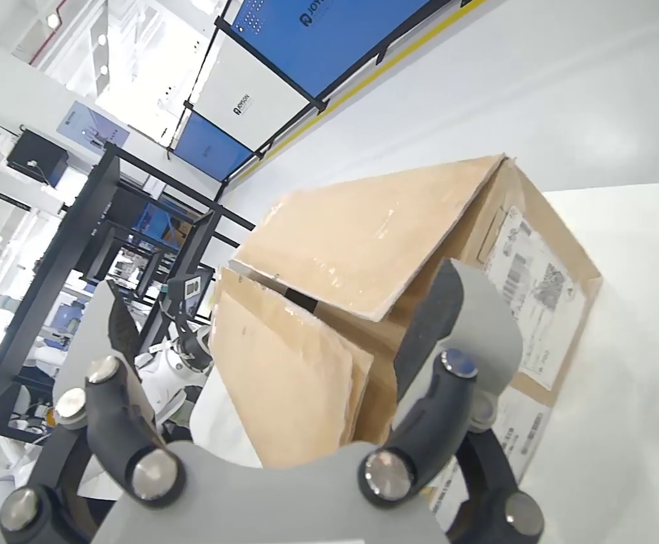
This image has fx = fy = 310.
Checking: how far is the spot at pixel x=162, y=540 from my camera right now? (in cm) about 5.2 centimetres
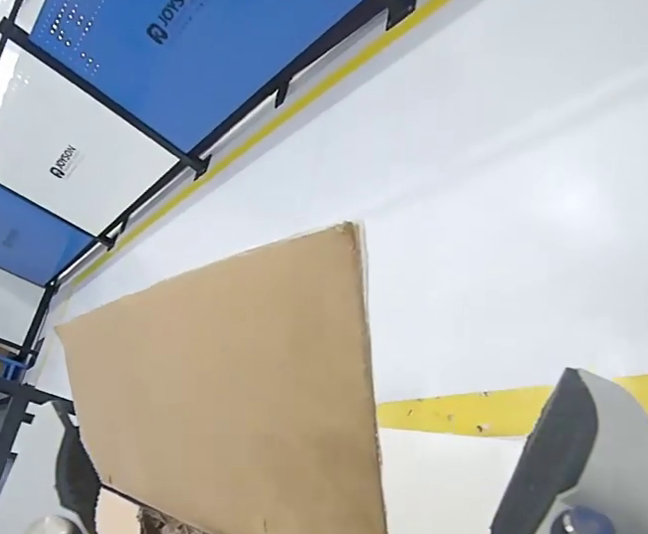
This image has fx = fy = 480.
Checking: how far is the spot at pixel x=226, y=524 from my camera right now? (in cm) about 18.8 centimetres
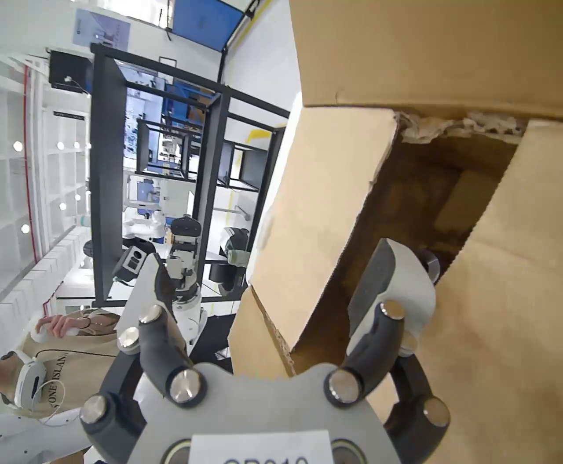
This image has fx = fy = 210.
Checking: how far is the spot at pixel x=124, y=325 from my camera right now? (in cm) about 8.0 centimetres
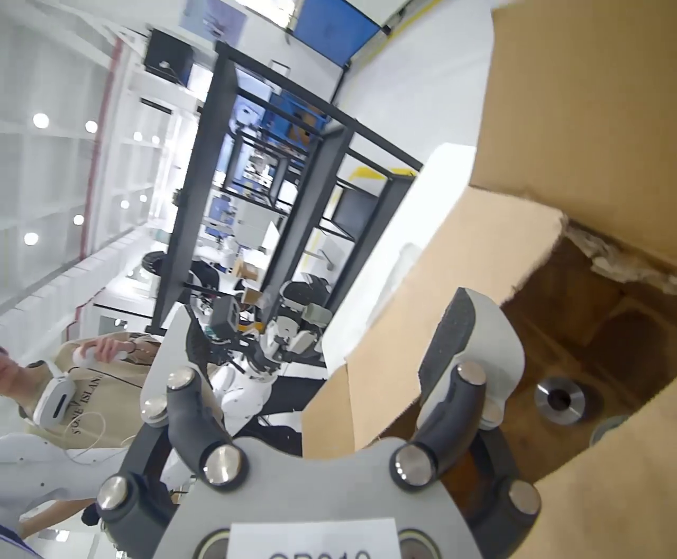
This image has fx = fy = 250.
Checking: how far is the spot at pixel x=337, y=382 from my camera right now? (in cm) about 32.3 centimetres
